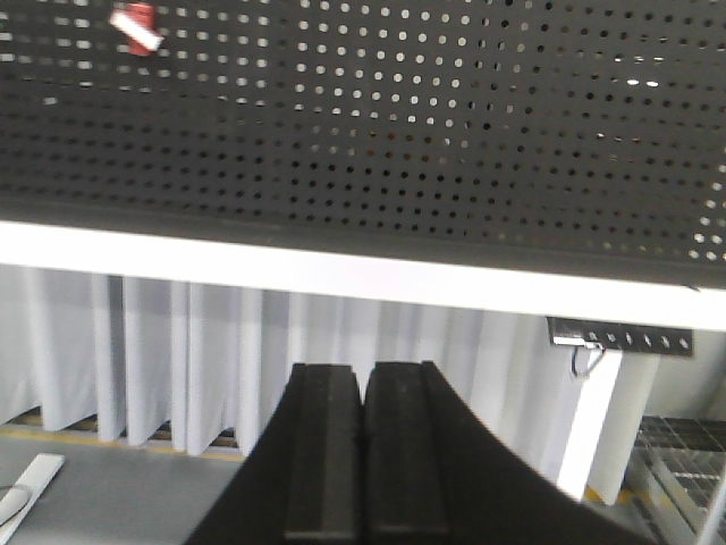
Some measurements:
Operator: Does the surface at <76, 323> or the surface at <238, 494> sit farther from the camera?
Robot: The surface at <76, 323>.
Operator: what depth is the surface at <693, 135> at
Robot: 48.7 cm.
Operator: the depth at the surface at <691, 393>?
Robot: 159.5 cm.
